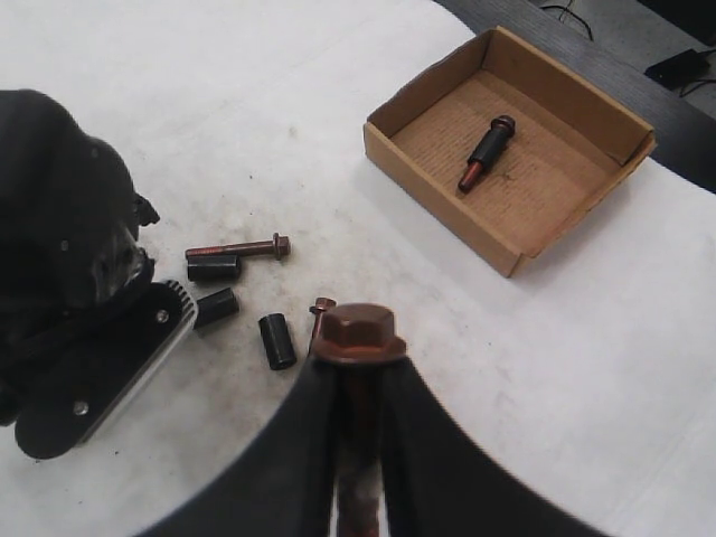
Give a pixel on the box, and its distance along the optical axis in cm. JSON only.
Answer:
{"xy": [436, 208], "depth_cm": 40.6}

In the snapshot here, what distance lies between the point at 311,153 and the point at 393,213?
8.5 cm

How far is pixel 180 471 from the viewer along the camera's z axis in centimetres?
33.5

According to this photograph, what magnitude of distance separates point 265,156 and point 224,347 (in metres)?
0.159

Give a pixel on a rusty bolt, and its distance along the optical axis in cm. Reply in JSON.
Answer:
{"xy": [355, 335], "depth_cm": 10.9}

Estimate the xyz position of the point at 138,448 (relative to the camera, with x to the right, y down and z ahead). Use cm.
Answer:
(-13.6, 12.6, 34.1)

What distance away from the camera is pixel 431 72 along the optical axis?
0.439 metres

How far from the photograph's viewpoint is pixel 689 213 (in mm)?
421

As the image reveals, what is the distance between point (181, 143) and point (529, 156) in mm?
282

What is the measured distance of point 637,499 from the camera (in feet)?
1.085

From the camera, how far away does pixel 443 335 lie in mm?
377

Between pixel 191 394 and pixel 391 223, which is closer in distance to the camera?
pixel 191 394

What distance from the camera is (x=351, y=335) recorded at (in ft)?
0.357

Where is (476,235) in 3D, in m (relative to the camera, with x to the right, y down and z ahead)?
(0.083, -0.005, 0.389)

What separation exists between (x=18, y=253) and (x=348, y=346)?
12.2 cm

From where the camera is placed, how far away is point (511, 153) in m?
0.445

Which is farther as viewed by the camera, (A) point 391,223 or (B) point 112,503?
(A) point 391,223

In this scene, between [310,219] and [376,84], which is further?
[376,84]

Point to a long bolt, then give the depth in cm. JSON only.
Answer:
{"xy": [239, 247], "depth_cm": 39.4}

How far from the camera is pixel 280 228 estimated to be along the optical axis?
41.3cm
